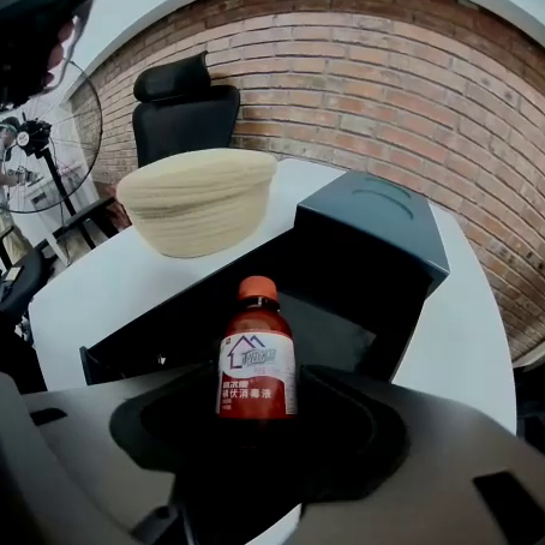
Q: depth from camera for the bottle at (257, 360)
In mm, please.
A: 92 mm
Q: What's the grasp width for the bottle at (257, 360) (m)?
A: 0.042 m
